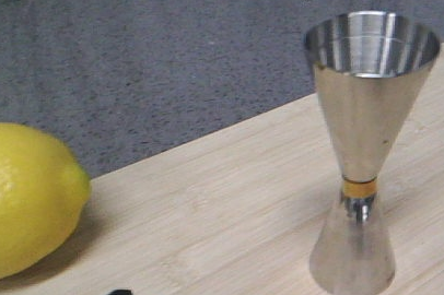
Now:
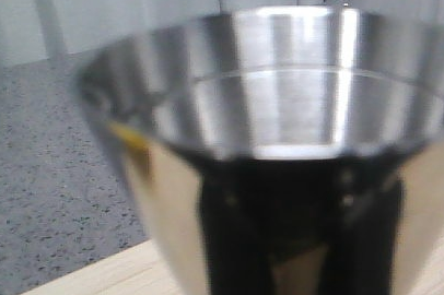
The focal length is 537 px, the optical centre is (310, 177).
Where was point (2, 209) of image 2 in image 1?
[158, 91]
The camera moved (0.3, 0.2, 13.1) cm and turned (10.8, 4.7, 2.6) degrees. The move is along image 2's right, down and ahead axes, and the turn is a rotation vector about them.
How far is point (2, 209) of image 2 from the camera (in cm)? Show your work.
Match in image 1: (158, 91)
Lens distortion: small
Without the rotation = (158, 91) rotated by (-10.8, -4.7, -2.6) degrees = (110, 200)
Shift in x = 110 - 2 = 108 px
Pixels from centre = 110 - 310 = -200 px
Depth = (focal length * move right - pixels from centre * move ahead) / shift = (537 * 0.3 - (-200) * 13.1) / 108 = (161.1 - (-2620)) / 108 = 2781.1 / 108 = 25.8 cm
